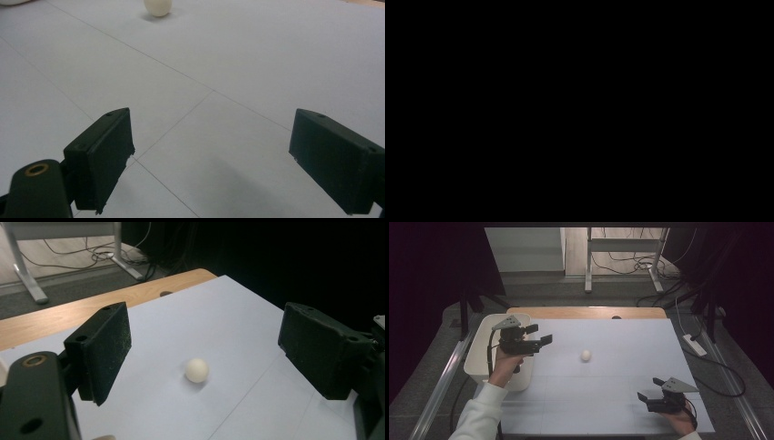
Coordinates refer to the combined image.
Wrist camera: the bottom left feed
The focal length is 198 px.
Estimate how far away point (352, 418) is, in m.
0.361
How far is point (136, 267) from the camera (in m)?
2.004
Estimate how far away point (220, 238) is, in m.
1.484
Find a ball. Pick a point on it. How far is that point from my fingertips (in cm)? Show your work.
Where the fingertips would meet: pixel (201, 322), depth ≈ 10.8 cm
Ball: pixel (196, 370), depth ≈ 31.8 cm
Forward = object depth − fingertip depth = 31.8 − 10.8 = 21.0 cm
Right of the fingertips ≈ 0.2 cm
Down from the fingertips ≈ 6.8 cm
Distance = √(forward² + right² + down²) = √(21.0² + 0.2² + 6.8²) = 22.1 cm
